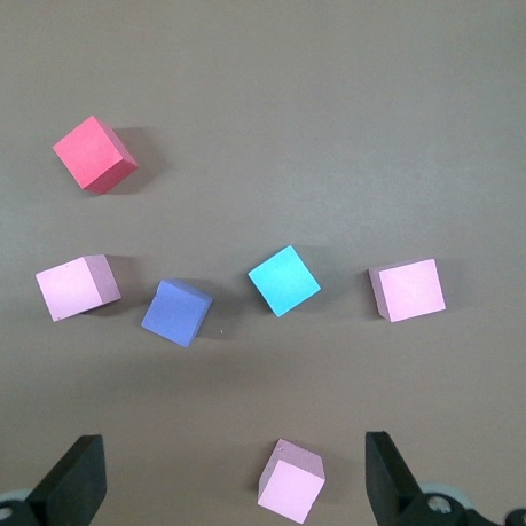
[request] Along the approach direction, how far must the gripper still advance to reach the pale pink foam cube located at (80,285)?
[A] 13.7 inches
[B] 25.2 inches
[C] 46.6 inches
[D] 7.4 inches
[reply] [A] 13.7 inches
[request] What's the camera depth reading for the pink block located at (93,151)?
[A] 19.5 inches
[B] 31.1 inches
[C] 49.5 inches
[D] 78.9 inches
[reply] [A] 19.5 inches
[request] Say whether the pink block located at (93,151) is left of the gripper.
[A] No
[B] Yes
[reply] [B] Yes
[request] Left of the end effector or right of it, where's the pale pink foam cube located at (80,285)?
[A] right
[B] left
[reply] [B] left
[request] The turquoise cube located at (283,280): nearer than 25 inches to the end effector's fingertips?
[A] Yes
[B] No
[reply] [A] Yes
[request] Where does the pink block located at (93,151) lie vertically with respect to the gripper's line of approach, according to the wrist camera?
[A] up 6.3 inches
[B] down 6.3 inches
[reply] [A] up 6.3 inches
